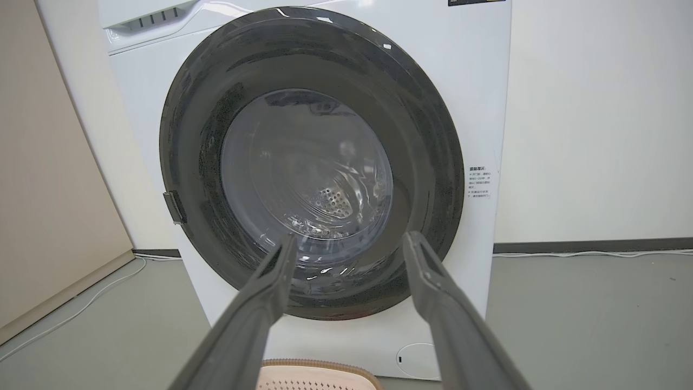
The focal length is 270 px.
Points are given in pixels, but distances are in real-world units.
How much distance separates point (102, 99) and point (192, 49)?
1045mm

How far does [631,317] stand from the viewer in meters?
0.65

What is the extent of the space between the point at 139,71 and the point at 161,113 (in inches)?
2.93

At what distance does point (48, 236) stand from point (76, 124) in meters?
0.50

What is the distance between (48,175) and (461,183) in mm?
1569

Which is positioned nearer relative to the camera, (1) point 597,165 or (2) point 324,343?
(2) point 324,343

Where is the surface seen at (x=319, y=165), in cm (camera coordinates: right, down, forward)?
(-4.4, -8.3, 44.9)

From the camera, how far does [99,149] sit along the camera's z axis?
3.837 ft

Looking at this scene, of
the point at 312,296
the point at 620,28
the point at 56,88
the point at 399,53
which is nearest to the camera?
the point at 399,53

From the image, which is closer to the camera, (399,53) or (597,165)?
(399,53)

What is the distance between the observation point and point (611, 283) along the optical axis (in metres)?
0.77

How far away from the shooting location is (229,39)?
0.35 meters

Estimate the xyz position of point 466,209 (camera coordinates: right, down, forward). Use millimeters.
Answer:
(188, -8, 411)

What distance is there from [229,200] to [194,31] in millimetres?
273

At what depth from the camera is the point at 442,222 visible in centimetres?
38.3

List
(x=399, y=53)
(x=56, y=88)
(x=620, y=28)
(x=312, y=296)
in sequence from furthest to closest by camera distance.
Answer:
(x=56, y=88)
(x=620, y=28)
(x=312, y=296)
(x=399, y=53)

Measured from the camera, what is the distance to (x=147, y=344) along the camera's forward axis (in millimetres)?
821

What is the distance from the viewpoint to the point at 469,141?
1.227 ft

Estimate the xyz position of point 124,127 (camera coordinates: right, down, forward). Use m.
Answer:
(-0.923, -0.363, 1.080)

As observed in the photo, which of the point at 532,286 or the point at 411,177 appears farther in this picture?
the point at 532,286

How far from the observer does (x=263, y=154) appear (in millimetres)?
465

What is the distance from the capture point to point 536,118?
825 mm

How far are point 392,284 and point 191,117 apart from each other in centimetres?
42.2
